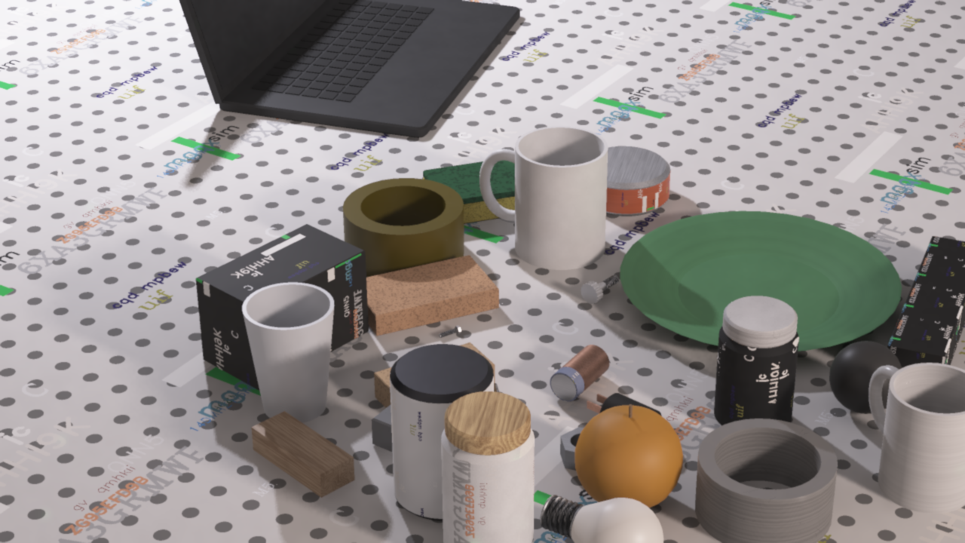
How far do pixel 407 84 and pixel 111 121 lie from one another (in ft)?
1.015

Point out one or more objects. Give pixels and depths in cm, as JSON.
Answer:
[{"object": "bolt", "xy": [596, 289], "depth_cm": 164.0}, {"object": "plate", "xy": [762, 262], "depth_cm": 170.3}]

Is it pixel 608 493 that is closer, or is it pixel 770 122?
pixel 608 493

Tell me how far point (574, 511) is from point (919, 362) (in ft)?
1.148

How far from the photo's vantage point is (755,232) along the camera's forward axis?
1.733 meters

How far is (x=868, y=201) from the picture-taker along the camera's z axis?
180.9 centimetres

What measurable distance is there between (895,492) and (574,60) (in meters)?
0.825

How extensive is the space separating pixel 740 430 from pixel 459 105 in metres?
0.697

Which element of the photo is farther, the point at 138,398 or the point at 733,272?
the point at 733,272

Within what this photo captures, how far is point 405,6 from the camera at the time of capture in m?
2.201

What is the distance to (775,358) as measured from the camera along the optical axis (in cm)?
143.4

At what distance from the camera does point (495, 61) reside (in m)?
2.097

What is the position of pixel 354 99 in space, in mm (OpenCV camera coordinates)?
(-132, -178, 1985)

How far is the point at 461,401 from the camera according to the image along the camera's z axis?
1.311 meters

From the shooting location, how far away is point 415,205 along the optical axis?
1.748m

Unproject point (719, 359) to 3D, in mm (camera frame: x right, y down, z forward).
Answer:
(181, 67, 1461)

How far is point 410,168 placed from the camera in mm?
1875

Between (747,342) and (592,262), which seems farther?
(592,262)
